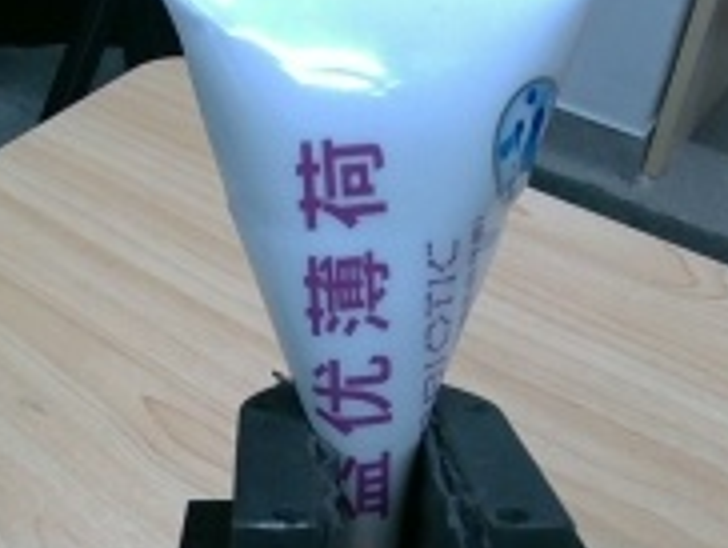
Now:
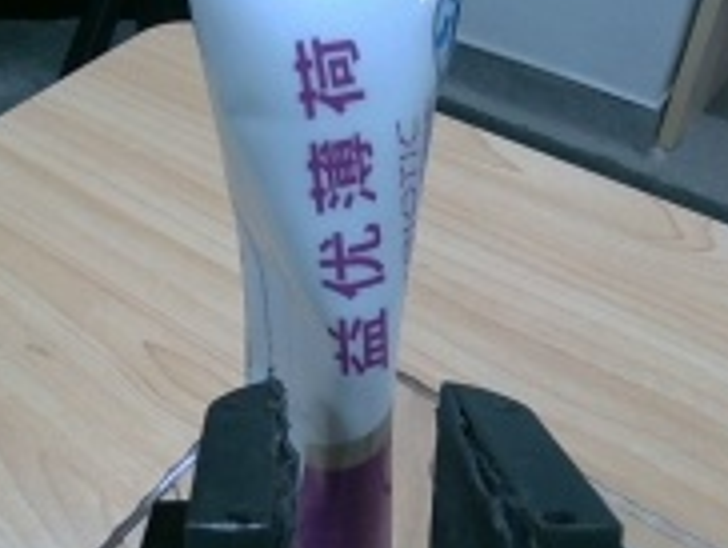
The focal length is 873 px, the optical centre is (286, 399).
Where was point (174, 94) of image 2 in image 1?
[168, 132]
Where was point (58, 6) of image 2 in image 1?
[44, 32]
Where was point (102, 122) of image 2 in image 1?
[95, 161]
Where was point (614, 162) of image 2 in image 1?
[601, 190]
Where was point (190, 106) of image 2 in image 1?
[186, 145]
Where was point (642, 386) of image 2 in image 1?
[663, 443]
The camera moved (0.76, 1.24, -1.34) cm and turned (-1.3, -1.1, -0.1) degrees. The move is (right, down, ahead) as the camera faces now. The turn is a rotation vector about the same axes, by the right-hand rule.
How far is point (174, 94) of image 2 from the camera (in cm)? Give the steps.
Same point in image 1: (168, 132)
Lens distortion: small
Without the rotation = (168, 132) rotated by (1.3, 1.1, 0.1) degrees = (185, 111)
Parallax in y = 111 - 94 = 17 px
Pixels from centre = 111 - 399 = -288 px
Depth = (focal length * move down - pixels from centre * move ahead) / parallax = (873 * 1.24 - (-288) * (-1.34)) / 17 = (1082.52 - 385.92) / 17 = 696.6 / 17 = 41.0 cm
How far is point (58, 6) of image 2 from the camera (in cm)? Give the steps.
Same point in image 1: (44, 32)
Lens distortion: small
Without the rotation = (44, 32) rotated by (1.3, 1.1, 0.1) degrees = (60, 10)
Parallax in y = 10 - 6 = 4 px, too small to triangulate
Estimated depth ~ 152.4 cm
